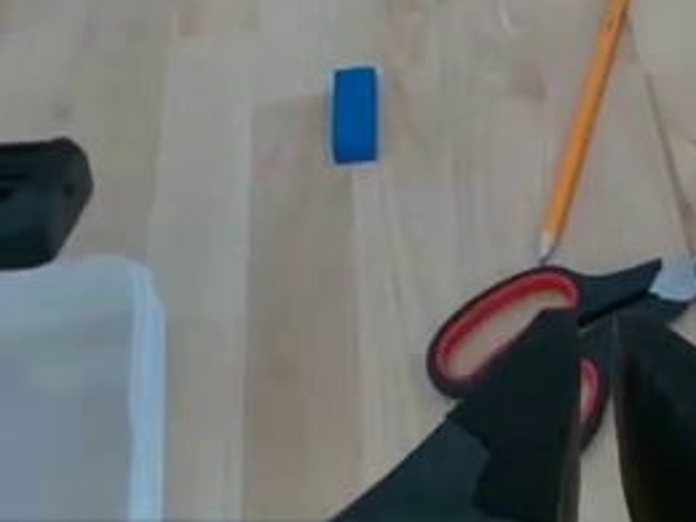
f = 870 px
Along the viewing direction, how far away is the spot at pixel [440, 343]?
Roughly 13.5in
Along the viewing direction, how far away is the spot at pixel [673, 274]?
Roughly 13.1in
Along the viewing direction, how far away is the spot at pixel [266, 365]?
Roughly 14.5in
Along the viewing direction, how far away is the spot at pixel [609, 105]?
Roughly 15.0in
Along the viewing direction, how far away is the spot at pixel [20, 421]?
Roughly 15.1in
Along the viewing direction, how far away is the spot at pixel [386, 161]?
Roughly 15.7in
